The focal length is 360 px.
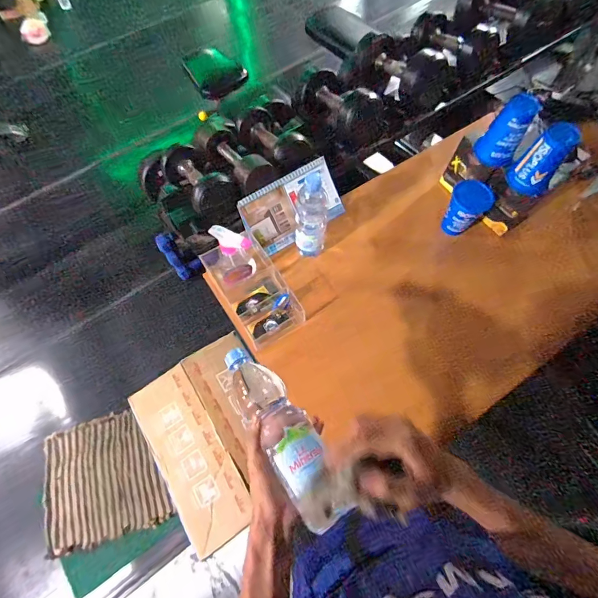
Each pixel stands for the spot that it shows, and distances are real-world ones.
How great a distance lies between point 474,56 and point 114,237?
1.914 m

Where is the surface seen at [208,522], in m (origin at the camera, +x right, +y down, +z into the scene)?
(-0.174, 0.429, 0.683)

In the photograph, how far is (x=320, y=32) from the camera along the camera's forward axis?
7.529 ft

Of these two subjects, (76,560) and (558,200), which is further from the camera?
(76,560)

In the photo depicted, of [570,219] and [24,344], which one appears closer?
[570,219]

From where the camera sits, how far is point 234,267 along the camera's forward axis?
30.67 inches

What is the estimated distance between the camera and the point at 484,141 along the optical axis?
77.7 centimetres

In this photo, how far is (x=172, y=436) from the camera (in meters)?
0.760

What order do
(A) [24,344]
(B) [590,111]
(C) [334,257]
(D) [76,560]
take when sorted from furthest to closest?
(A) [24,344] → (D) [76,560] → (B) [590,111] → (C) [334,257]

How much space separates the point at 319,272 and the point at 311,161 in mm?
273

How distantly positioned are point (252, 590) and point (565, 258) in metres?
0.947

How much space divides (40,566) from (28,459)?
1.374ft

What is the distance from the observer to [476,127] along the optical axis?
980 mm

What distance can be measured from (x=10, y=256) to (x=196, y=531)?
210.5 cm

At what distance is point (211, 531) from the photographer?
677 mm

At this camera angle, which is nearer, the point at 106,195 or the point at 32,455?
the point at 32,455

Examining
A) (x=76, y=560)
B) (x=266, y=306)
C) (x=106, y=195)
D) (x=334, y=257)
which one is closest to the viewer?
(x=266, y=306)

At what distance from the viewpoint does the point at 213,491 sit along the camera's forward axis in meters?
0.703

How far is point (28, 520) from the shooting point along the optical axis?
144.5 centimetres

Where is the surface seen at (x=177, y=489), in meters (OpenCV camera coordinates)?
(-0.242, 0.379, 0.709)

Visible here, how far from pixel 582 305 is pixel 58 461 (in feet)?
6.253

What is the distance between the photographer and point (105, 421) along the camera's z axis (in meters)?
1.530

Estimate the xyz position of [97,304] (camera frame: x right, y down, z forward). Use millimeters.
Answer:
(-1040, 31, 1834)
